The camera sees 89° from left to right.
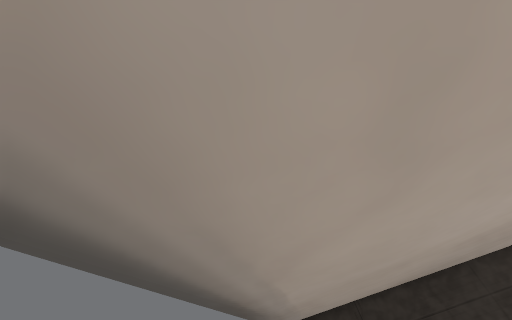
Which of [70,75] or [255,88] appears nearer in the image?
[70,75]

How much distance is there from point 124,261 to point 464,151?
1.039 feet

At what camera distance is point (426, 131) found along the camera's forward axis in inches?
7.60

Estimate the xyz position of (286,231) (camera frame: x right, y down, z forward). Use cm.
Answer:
(3.2, 7.4, 27.2)

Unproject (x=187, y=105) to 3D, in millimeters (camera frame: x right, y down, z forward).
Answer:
(-31, -25, 118)

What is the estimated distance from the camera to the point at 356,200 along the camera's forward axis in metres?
0.259

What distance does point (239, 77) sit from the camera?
0.375 ft

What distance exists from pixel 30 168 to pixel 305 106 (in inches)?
5.35

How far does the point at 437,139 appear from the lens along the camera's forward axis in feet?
0.680

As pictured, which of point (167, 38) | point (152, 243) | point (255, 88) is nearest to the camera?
point (167, 38)

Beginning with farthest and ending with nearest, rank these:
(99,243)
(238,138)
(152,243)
(152,243)
(99,243)
(238,138)

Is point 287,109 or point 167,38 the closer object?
point 167,38

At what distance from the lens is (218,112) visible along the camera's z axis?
12.6 cm

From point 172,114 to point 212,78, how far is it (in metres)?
0.026

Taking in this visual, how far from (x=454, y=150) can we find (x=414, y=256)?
509 mm

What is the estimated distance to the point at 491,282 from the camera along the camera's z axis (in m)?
1.051

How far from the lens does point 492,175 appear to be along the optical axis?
0.314 m

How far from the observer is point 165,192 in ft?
0.538

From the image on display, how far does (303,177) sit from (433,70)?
10.2cm

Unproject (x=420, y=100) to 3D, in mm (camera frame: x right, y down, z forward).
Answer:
(102, -37, 162)

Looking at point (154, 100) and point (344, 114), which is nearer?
point (154, 100)

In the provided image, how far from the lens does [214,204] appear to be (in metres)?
0.191

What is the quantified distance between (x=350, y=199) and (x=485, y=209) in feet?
1.178
